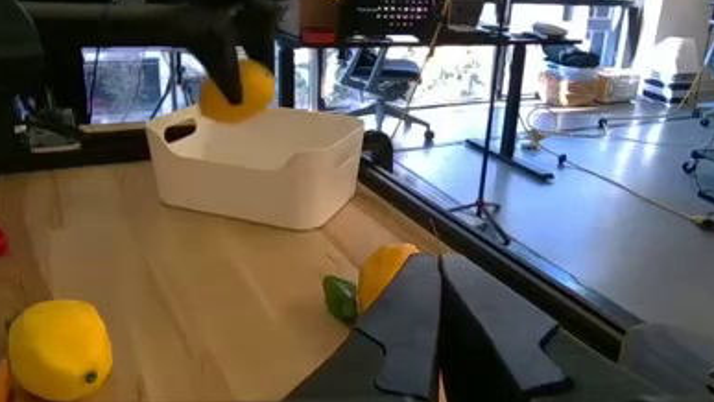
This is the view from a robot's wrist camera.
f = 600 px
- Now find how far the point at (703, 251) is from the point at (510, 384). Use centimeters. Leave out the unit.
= 302.5
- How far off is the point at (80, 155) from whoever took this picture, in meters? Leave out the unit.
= 0.706
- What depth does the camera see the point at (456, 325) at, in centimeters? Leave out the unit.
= 8.6
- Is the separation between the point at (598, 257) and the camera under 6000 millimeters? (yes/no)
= yes
